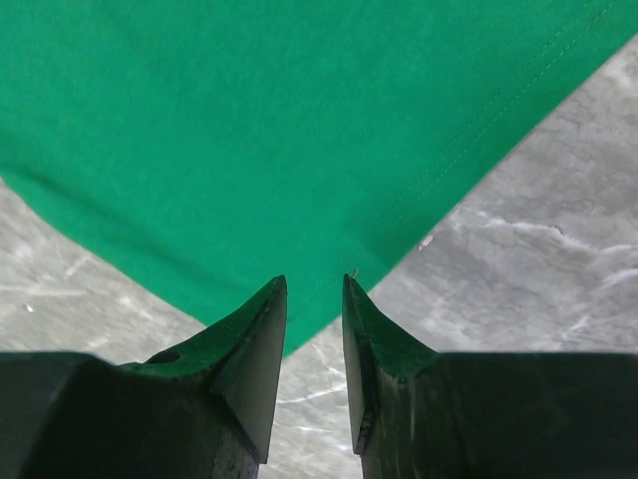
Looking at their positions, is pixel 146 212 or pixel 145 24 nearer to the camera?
pixel 145 24

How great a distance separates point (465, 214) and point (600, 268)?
6.9 cm

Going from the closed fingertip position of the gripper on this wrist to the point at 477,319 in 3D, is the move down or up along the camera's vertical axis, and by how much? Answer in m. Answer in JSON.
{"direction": "down", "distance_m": 0.025}

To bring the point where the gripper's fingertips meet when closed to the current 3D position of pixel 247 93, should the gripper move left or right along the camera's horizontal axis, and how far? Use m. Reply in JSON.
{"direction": "left", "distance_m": 0.028}

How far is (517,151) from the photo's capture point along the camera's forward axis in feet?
0.52

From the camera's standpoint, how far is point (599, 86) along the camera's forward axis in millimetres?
143

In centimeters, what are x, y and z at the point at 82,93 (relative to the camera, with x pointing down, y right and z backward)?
(-6.6, -11.1, -17.6)

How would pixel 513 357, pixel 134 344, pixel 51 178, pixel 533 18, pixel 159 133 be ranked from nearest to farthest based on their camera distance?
pixel 513 357 → pixel 533 18 → pixel 159 133 → pixel 51 178 → pixel 134 344

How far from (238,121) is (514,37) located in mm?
113

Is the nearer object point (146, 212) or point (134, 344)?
point (146, 212)

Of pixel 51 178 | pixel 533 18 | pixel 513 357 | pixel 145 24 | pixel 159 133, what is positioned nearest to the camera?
pixel 513 357

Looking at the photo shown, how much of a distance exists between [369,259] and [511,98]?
3.71 inches

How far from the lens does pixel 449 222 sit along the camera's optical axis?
17.9 centimetres

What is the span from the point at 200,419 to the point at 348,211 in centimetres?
13.8

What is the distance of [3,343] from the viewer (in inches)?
11.28

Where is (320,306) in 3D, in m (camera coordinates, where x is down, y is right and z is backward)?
(0.038, -0.004, -0.217)

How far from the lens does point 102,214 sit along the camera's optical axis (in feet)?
0.69

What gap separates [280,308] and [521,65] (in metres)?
0.12

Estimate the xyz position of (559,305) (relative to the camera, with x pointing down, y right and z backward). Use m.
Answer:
(0.034, 0.116, -0.193)

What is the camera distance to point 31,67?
174mm

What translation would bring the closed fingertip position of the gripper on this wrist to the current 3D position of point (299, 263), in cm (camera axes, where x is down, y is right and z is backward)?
(-0.5, -0.9, -5.6)

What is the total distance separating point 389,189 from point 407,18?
0.07 metres

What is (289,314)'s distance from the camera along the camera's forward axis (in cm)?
22.3

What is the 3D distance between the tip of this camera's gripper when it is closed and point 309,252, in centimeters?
5.2

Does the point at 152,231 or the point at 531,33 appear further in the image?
the point at 152,231

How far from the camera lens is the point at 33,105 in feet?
0.60

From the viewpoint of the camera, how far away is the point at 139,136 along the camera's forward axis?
0.600ft
